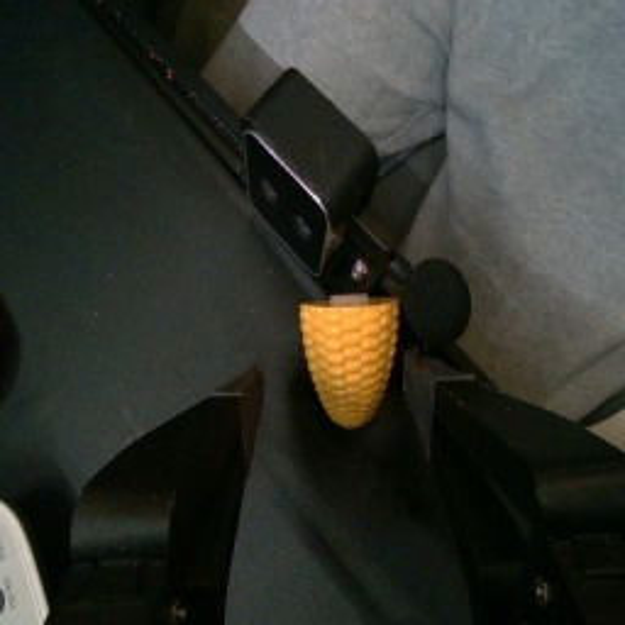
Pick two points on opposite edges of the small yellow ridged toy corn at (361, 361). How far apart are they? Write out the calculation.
True span ≈ 3.2 cm
Edges: (308, 361), (394, 361)
Span in the image = 394 - 308 = 86 px
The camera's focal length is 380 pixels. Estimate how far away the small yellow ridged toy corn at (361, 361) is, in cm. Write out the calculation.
Distance = focal length * true span / span in the image = 380 * 3.2 / 86 = 14.1 cm
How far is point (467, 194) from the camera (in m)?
0.327
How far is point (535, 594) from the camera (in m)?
0.070
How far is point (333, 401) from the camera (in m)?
0.143
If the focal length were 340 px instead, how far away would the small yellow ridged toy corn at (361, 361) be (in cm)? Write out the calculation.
Distance = focal length * true span / span in the image = 340 * 3.2 / 86 = 12.7 cm
